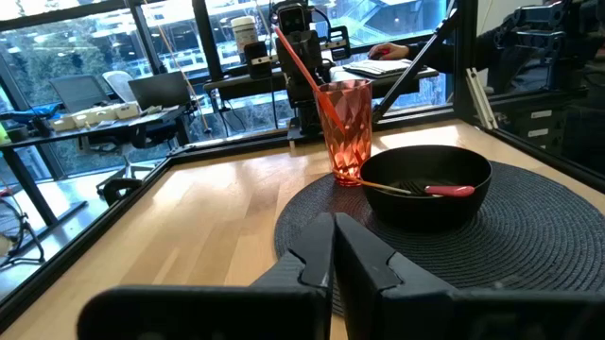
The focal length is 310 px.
<question>i need the depth for the point at 168,229
Measure in meters. Format: JSON</question>
<answer>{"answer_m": 0.50}</answer>
<question>Range to the point at 34,67 in meters? Format: JSON</question>
<answer>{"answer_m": 3.25}</answer>
<question>Which is farther out, the point at 502,28 or the point at 67,231? Format: JSON</question>
<answer>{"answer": "point at 67,231"}</answer>
<question>Tell me the distance from the viewpoint to the point at 47,218. Measure in meters. Format: JSON</question>
<answer>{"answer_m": 2.72}</answer>
<question>Give me the direct distance from the point at 67,231 to the point at 168,229. Measure in meters. Format: JSON</question>
<answer>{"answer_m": 2.83}</answer>
<question>How far are the point at 34,67 and the point at 472,89 from each other in meters? Format: JSON</question>
<answer>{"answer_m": 4.26}</answer>
